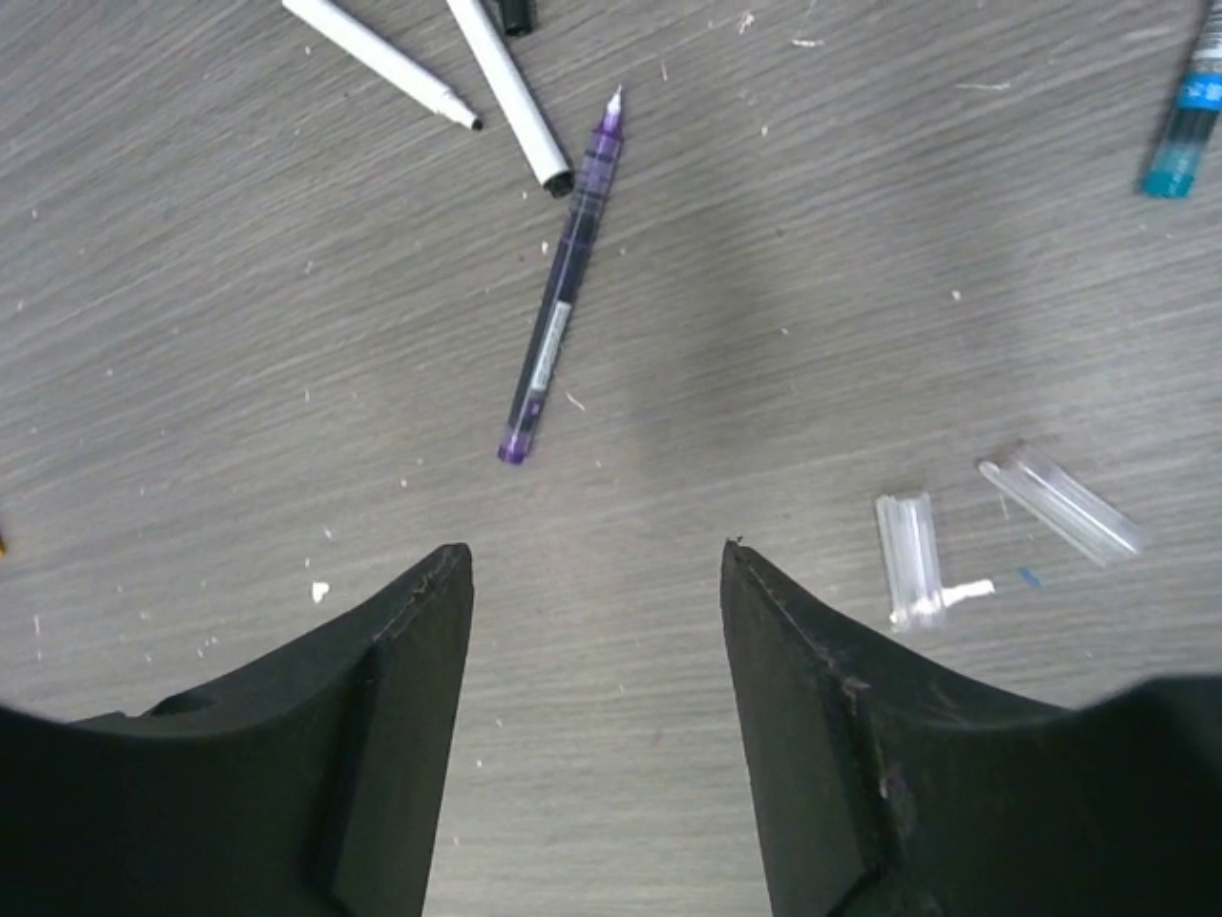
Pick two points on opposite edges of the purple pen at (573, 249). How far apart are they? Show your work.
True size ≈ 12.2 cm
Endpoints: (511, 464), (621, 88)
Apparent size = √((621 − 511)² + (464 − 88)²) = 392 px
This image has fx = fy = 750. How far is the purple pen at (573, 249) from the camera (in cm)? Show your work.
Depth = focal length × true size / apparent size = 750 × 12.2 / 392 = 23.3 cm
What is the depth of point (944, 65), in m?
0.195
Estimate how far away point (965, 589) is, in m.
0.227
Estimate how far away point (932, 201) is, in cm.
20.4
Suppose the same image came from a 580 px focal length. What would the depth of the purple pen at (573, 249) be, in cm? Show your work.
Depth = focal length × true size / apparent size = 580 × 12.2 / 392 = 18.1 cm
